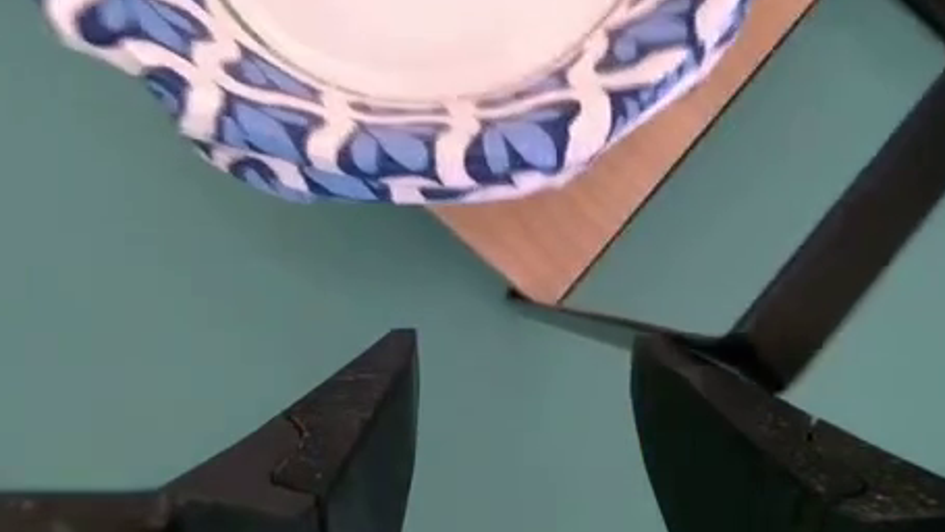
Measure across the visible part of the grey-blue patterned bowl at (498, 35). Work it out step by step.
True size ≈ 14.7 cm
Endpoints: (59, 35), (736, 35)
Size in the image = 736 - 59 = 677 px
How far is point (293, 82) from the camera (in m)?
0.16
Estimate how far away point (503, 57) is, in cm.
17.5
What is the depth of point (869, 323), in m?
0.27
